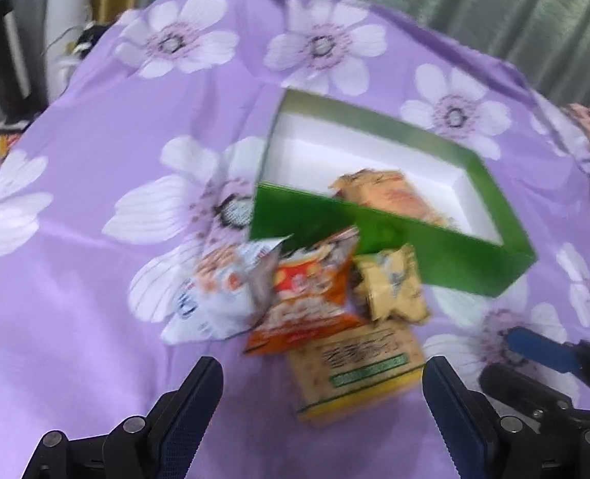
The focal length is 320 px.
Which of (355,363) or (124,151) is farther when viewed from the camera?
(124,151)

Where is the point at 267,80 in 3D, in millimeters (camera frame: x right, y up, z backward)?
(-58, 304, -548)

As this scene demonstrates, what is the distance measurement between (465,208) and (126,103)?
1.588 feet

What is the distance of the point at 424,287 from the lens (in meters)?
0.273

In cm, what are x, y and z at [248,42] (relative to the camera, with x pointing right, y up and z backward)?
(-9.7, 38.0, -52.1)

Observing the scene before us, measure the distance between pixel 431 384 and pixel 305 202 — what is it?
0.148 metres

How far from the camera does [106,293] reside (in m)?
0.196

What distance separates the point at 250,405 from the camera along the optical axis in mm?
170

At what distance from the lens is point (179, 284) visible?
0.218 metres

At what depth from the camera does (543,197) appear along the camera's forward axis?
516 millimetres

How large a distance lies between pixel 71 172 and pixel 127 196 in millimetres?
84

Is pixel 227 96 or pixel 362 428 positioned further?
pixel 227 96

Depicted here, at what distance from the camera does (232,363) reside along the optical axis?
0.613 ft

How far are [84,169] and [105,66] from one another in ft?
0.859

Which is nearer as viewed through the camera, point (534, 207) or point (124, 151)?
point (124, 151)

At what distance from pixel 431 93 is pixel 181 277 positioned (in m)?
0.569

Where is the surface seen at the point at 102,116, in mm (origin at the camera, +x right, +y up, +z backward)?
(-253, 167, -337)

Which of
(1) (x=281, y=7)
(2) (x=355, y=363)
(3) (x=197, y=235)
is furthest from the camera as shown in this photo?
(1) (x=281, y=7)

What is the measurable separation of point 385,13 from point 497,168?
0.376m

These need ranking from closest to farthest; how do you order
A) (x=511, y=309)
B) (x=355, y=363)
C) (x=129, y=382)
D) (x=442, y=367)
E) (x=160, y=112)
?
(x=442, y=367) < (x=129, y=382) < (x=355, y=363) < (x=511, y=309) < (x=160, y=112)

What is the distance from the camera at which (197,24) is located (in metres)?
0.494

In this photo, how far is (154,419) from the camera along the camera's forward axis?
72mm

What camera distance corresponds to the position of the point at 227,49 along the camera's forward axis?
0.525 metres
